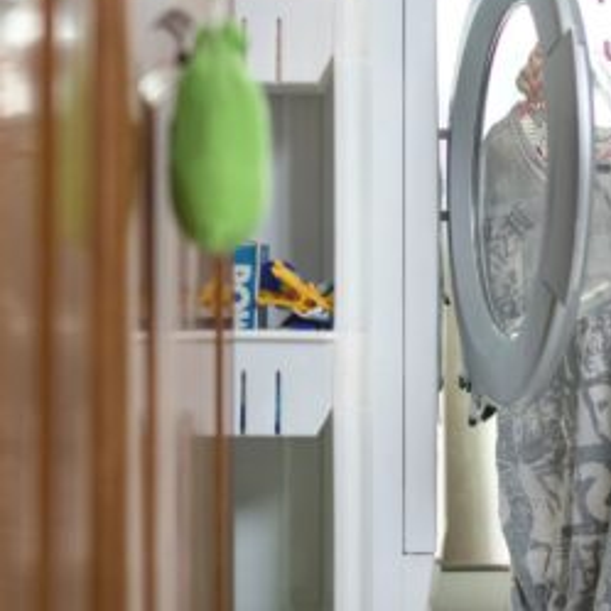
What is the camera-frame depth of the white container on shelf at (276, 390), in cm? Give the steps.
Opposite edges: (285, 330), (285, 436)
Actual span parallel to the image plane: about 9.7 cm
Apparent span = 436 - 330 = 106 px
Focal length: about 1800 px
Distance = focal length * actual span / apparent span = 1800 * 9.7 / 106 = 164.7 cm
